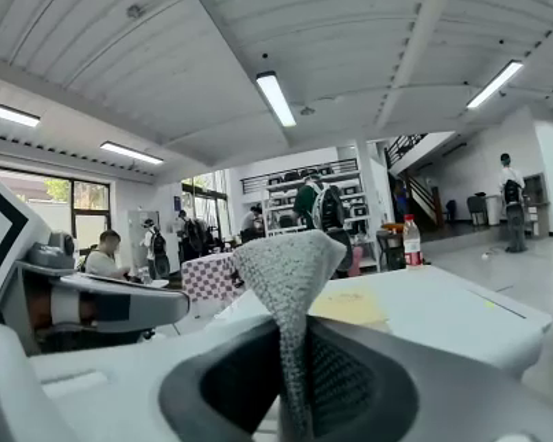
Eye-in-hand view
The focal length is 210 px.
<question>Pixel x=369, y=115 vs pixel x=276, y=28, which is nearer the lens?</question>
<answer>pixel x=276, y=28</answer>
<question>Determine whether pixel x=464, y=76 or pixel x=214, y=168 is closer to the camera.</question>
<answer>pixel x=464, y=76</answer>
<question>How far back from the lens is pixel x=449, y=297? [meters] Just the number.</question>
<answer>0.45</answer>
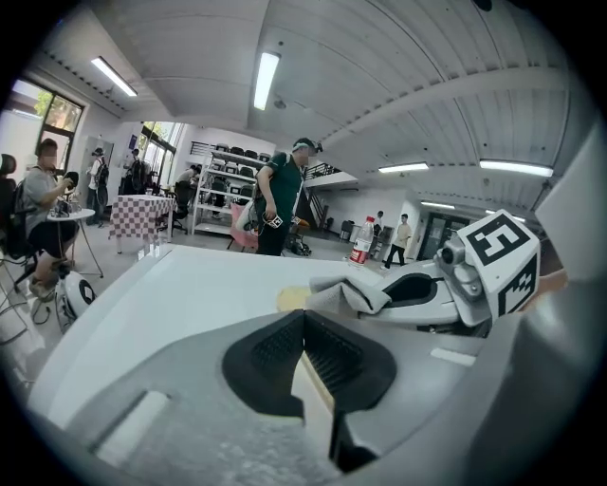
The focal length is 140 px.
<question>Pixel x=352, y=119 vs pixel x=334, y=249, which is nearer the lens?</question>
<answer>pixel x=352, y=119</answer>
<question>Determine whether pixel x=420, y=201 or pixel x=302, y=243 is closer to the camera.</question>
<answer>pixel x=302, y=243</answer>
<question>How far back from the lens is pixel x=315, y=176? [meters] Just the number.</question>
<answer>5.79</answer>
